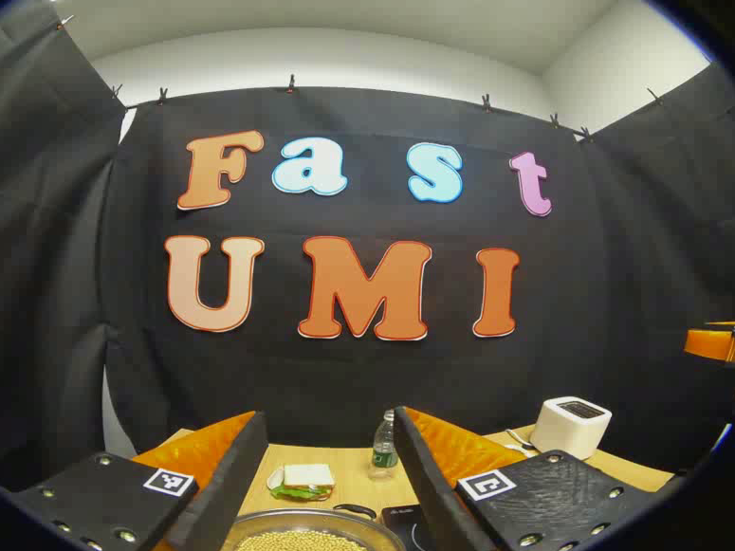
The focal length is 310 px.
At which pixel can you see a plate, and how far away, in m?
(275, 480), 0.512 m

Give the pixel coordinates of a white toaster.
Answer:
(570, 426)

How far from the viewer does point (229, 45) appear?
911mm

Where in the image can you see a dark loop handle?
[356,509]

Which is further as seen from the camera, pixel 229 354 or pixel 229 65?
pixel 229 65

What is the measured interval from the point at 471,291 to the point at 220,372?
0.79 meters

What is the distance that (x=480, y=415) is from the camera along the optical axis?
2.714 ft

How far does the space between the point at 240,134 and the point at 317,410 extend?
99.4 centimetres

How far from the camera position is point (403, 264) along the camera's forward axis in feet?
2.74

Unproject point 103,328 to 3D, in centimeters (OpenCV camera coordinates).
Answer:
(-82.1, 20.7, 67.4)

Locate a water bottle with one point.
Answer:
(384, 448)

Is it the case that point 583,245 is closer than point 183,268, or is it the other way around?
point 183,268

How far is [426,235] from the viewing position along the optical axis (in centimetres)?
85.0

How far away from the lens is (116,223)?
720 millimetres

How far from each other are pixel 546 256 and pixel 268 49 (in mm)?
1491

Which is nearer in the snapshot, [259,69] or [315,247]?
[315,247]

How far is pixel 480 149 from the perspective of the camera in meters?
0.88

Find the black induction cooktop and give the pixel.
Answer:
(420, 538)

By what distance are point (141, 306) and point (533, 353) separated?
50.10 inches

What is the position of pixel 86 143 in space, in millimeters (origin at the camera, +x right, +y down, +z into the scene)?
(-933, -505, 589)

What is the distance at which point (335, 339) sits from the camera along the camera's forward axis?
0.82 meters

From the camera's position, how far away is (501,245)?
2.862ft
